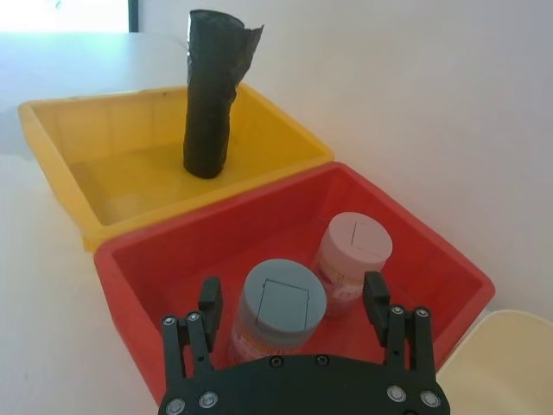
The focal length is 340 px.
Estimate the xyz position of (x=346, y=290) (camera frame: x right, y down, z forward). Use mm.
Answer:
(50, 61, 249)

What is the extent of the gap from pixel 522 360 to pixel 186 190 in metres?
0.326

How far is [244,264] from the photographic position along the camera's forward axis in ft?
0.983

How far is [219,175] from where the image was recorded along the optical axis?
0.387 meters

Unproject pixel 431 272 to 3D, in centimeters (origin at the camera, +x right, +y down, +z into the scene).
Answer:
(13.0, 5.5, 28.5)

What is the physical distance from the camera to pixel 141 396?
21.1 centimetres

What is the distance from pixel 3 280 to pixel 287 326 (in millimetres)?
216

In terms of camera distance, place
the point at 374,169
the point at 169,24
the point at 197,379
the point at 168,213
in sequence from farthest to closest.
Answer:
the point at 169,24
the point at 374,169
the point at 168,213
the point at 197,379

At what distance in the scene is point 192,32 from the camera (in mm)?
281

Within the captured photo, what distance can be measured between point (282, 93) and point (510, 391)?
0.395m

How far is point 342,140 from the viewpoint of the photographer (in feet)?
1.331

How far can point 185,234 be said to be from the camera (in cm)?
24.1

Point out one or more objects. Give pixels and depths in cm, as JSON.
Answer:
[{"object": "blue-lidded jar", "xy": [279, 307], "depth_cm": 18.5}, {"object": "pink-lidded jar", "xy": [352, 252], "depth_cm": 23.3}, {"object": "garbage bag", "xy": [214, 90], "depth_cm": 30.6}, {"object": "red bin", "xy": [172, 260], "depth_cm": 24.9}, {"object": "yellow bin", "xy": [60, 163], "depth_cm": 24.9}]

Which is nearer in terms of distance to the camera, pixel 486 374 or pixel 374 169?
pixel 486 374

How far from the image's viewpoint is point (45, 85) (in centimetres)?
44.3

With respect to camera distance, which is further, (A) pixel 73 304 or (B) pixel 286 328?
(A) pixel 73 304

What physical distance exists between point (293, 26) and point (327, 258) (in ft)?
1.014

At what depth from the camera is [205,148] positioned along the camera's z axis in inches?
13.76
